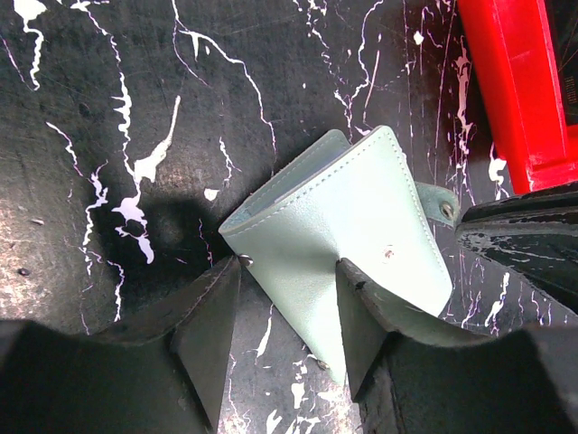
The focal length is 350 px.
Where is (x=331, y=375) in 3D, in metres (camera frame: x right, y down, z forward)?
(0.021, 0.079, 0.178)

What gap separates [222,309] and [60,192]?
0.069 m

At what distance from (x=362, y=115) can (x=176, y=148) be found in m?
0.091

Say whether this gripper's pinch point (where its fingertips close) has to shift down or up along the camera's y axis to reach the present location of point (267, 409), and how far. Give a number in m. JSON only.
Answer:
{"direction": "down", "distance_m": 0.073}

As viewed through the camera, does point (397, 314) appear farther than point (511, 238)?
No

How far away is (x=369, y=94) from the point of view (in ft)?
0.570

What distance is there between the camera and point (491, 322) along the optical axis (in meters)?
0.249

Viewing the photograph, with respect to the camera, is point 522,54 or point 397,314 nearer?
point 397,314

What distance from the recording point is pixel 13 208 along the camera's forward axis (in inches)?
4.52

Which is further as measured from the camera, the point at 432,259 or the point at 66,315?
the point at 432,259

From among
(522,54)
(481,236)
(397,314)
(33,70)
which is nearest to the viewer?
(397,314)

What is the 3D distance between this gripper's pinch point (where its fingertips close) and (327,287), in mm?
22

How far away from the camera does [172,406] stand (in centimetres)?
7.0

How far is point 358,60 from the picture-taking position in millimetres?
168

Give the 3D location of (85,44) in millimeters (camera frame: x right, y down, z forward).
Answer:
(-69, -59, 118)

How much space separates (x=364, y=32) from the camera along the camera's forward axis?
6.59 inches

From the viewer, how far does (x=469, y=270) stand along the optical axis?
0.751 feet

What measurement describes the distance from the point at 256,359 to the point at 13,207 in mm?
114

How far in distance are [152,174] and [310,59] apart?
0.280ft

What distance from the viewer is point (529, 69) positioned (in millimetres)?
167

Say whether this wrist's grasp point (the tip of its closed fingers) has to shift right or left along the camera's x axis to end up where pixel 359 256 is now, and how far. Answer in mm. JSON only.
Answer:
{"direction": "right", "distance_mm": 32}

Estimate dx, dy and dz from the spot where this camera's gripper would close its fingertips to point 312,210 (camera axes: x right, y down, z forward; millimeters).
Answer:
(10, -23, -11)

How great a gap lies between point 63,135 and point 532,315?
0.325 metres

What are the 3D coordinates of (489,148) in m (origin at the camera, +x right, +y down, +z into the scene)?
(0.126, -0.045, 0.222)

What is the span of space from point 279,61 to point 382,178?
0.066 meters

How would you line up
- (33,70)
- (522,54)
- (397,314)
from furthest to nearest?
1. (522,54)
2. (33,70)
3. (397,314)

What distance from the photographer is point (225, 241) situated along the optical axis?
0.492 ft
